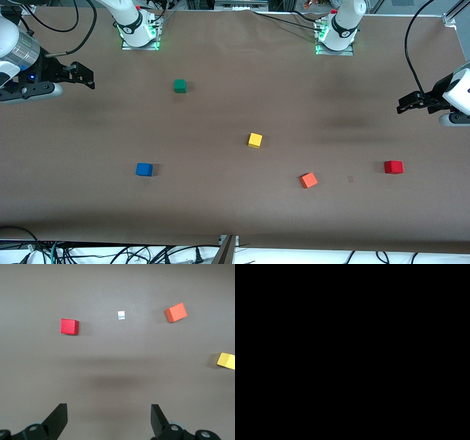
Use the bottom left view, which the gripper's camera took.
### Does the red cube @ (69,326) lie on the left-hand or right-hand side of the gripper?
It's left for the red cube @ (69,326).

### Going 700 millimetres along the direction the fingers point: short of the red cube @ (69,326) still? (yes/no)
no

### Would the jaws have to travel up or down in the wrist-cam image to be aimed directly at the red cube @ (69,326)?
Move up in the image.

